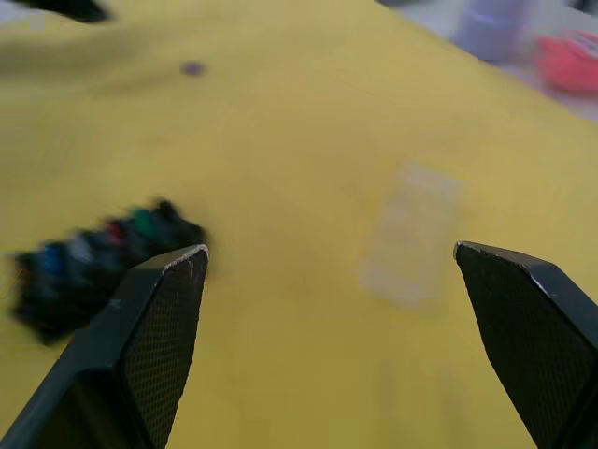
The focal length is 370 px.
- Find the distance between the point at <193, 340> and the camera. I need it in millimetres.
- 90 mm.
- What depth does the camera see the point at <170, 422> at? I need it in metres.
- 0.072 m.
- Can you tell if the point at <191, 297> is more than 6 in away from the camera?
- No.
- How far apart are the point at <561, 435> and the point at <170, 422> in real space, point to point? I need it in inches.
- 2.8 in.
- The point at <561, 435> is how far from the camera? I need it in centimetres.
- 6.3 cm.
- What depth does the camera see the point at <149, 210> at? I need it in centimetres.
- 20.8 cm.
